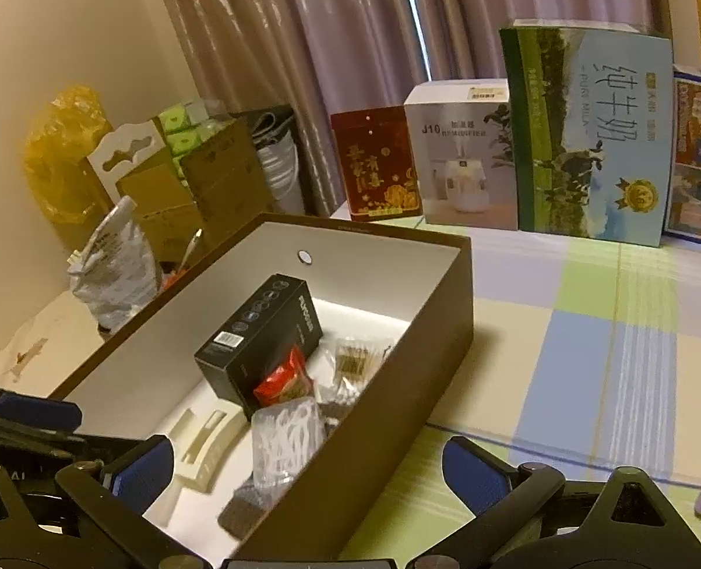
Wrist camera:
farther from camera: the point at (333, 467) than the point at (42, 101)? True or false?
false
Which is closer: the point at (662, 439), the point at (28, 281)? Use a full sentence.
Looking at the point at (662, 439) and the point at (28, 281), the camera sits closer to the point at (662, 439).
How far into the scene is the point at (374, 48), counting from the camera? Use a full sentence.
Measured from the camera, the point at (374, 48) is 1359 mm away.
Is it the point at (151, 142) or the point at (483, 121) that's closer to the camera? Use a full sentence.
Between the point at (151, 142) and the point at (483, 121), the one that comes first in depth is the point at (483, 121).
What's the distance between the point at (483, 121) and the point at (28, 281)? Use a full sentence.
The actual distance between the point at (483, 121) and the point at (28, 281) is close to 1560 mm.
